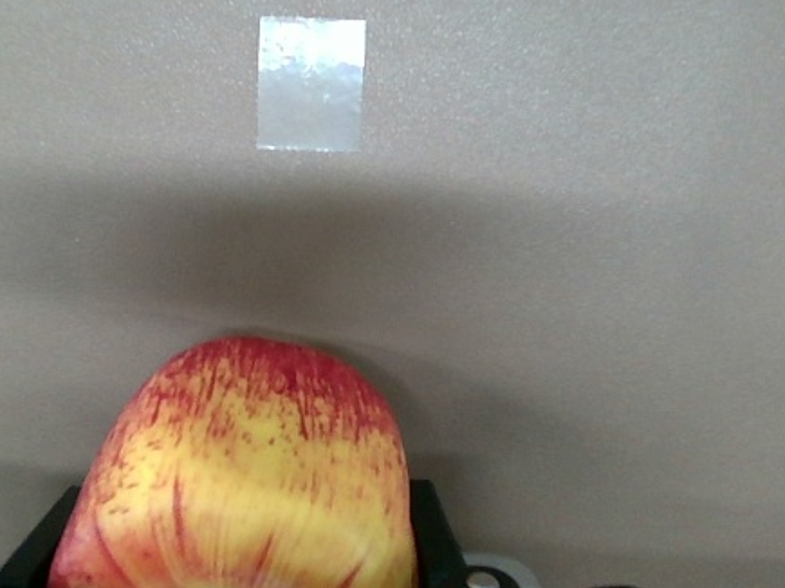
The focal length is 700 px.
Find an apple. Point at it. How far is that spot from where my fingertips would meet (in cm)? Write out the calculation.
Where the fingertips would meet: pixel (250, 513), depth: about 16.4 cm
Apple: pixel (239, 538), depth: about 10.3 cm
Forward = object depth - fingertip depth = 10.3 - 16.4 = -6.1 cm
Right of the fingertips: about 0.2 cm
Down from the fingertips: about -2.0 cm
Straight-line distance = sqrt(forward^2 + right^2 + down^2) = sqrt((-6.1)^2 + 0.2^2 + (-2.0)^2) = 6.4 cm
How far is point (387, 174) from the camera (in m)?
0.161
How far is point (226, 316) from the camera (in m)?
0.167
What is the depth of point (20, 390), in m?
0.171
